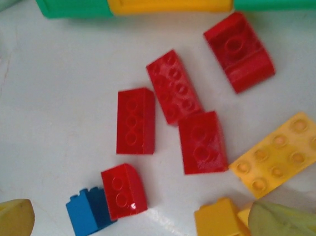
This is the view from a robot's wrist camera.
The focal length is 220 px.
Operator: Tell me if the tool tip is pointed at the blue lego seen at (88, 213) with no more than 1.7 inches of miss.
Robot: No
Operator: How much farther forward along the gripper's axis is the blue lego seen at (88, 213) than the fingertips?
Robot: 0.086 meters
